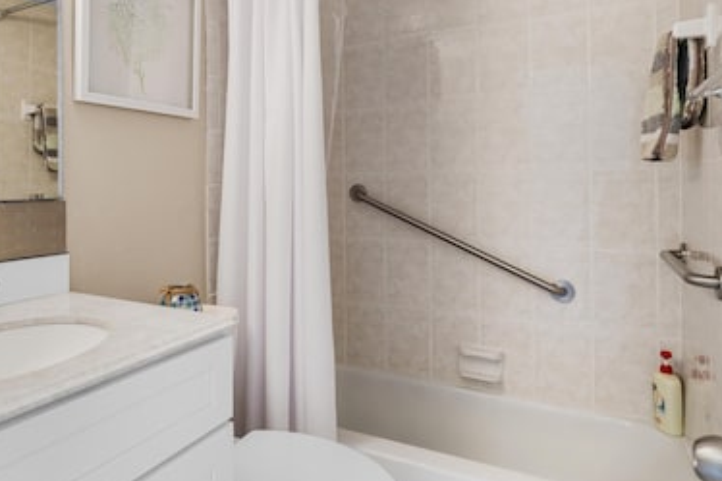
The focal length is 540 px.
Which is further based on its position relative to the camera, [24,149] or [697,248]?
[697,248]

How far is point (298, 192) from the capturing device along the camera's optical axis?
1.71 metres

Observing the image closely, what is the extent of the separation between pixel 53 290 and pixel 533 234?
70.5 inches

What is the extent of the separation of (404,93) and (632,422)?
1557 millimetres

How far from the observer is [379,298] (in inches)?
102

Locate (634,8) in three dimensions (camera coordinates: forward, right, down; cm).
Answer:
(214, 97, -85)

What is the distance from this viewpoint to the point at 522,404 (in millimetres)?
2346

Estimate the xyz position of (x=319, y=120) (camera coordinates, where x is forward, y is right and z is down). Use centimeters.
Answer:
(169, -14, -38)

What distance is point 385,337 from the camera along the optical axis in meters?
2.58

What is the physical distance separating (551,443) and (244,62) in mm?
1856

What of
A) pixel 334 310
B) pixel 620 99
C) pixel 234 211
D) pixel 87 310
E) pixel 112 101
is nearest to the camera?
pixel 87 310

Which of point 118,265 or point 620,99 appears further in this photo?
point 620,99

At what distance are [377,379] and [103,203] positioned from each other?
60.5 inches

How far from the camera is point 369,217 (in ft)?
8.51

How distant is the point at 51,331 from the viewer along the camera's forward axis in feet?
3.66

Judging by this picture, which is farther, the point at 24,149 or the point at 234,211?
the point at 234,211

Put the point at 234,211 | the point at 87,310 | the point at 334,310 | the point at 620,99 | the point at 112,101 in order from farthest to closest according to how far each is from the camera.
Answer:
the point at 334,310, the point at 620,99, the point at 234,211, the point at 112,101, the point at 87,310

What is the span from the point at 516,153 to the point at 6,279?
6.24 feet

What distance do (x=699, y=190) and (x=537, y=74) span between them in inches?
29.5

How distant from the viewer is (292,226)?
68.4 inches

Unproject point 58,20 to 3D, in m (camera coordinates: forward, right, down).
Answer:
(1.32, -0.82, -0.60)

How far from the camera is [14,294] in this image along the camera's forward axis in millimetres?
1236

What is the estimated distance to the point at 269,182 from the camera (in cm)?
172
